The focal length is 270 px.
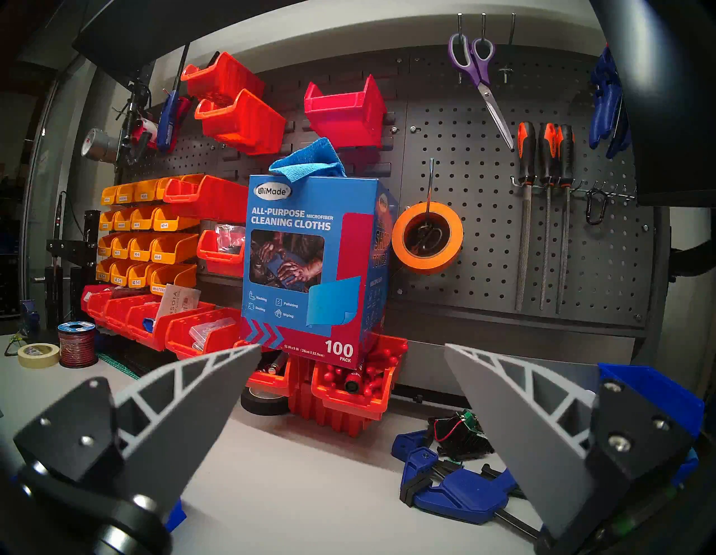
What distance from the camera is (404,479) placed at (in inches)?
12.57

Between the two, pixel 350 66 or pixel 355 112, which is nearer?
pixel 355 112

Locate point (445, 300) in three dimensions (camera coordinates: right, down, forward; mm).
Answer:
(164, 46, 477)

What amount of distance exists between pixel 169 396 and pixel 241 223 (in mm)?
589

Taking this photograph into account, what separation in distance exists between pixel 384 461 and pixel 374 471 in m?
0.029

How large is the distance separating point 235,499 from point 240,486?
0.073 feet

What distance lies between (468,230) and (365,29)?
610 millimetres

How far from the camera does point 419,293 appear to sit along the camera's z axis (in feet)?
1.612

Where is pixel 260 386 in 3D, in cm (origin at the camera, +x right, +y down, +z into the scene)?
(-13.7, 16.4, 38.7)

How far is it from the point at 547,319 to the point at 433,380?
0.218m

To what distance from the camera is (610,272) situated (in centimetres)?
38.4

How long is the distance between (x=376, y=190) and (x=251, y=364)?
0.262 meters

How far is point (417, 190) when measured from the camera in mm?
487

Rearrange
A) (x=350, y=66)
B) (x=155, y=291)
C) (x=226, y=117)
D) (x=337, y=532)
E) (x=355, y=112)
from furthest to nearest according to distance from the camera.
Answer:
(x=155, y=291), (x=350, y=66), (x=226, y=117), (x=355, y=112), (x=337, y=532)

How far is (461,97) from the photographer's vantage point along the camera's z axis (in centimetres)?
45.7

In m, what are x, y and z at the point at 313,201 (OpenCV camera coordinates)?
(-0.050, -0.092, 0.335)

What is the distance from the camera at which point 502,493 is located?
273mm

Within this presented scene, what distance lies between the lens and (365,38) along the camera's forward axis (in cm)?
62.0

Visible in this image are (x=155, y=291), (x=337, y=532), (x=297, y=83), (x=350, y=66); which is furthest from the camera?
(x=155, y=291)

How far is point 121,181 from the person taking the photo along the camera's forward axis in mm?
784

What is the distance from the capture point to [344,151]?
0.529 metres

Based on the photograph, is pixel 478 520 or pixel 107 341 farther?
pixel 107 341

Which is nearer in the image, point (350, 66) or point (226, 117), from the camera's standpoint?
point (226, 117)
